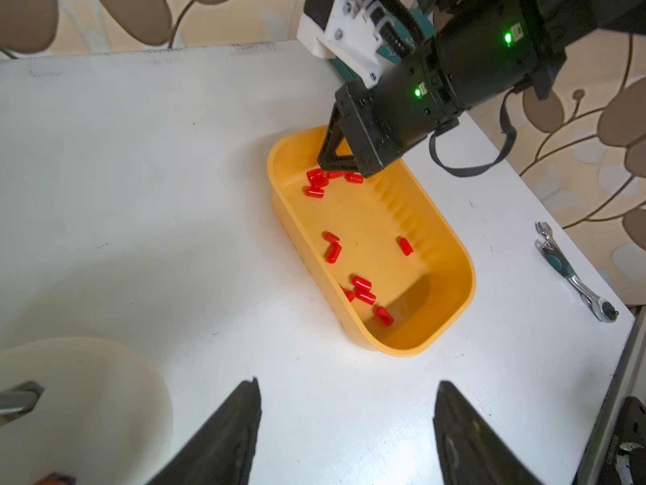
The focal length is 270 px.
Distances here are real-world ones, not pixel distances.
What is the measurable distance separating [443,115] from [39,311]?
0.352 meters

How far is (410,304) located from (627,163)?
468 millimetres

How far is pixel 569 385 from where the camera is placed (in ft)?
1.104

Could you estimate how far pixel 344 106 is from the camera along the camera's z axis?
8.83 inches

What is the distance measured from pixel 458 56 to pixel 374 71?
8.0cm

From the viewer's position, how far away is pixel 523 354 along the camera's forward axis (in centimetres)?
33.8

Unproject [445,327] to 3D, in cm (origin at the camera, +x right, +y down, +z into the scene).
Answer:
(11.9, 7.7, 25.1)

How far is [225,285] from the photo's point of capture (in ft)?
0.921

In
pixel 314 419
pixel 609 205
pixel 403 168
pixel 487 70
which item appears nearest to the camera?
pixel 487 70

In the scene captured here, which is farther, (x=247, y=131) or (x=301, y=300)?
(x=247, y=131)

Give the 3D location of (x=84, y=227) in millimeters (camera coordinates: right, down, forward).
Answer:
(-218, -13, 271)

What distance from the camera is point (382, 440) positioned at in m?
0.258

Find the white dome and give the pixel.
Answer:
(86,403)

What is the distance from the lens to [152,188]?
0.302 metres

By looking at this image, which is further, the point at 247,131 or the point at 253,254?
the point at 247,131

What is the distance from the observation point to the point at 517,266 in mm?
399

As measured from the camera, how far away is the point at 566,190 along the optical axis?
497 mm

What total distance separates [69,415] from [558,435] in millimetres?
463
